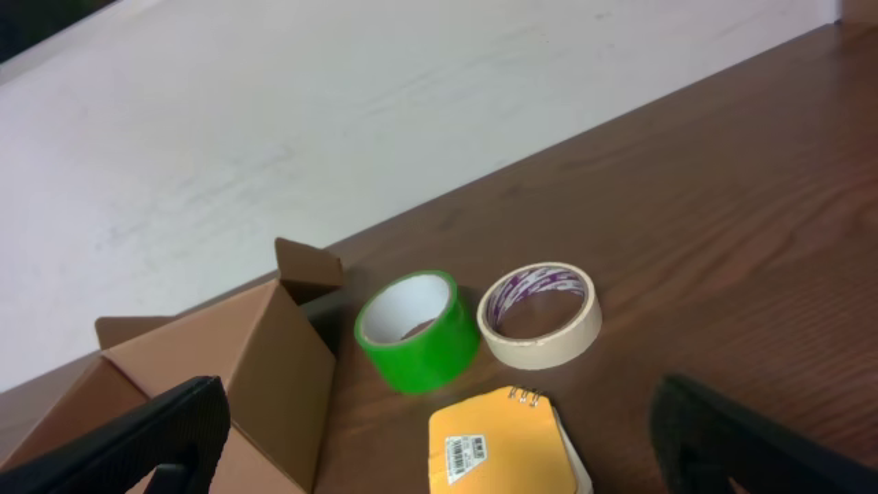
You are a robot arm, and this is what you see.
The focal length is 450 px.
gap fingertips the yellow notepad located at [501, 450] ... 18.0 centimetres
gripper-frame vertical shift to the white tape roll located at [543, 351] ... 12.0 centimetres down
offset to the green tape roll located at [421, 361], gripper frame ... 1.1 centimetres left, 13.8 centimetres down, 18.5 centimetres forward
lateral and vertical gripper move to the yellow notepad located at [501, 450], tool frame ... 3.7 centimetres right, 13.9 centimetres down
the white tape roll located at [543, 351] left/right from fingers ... 7.3 centimetres right
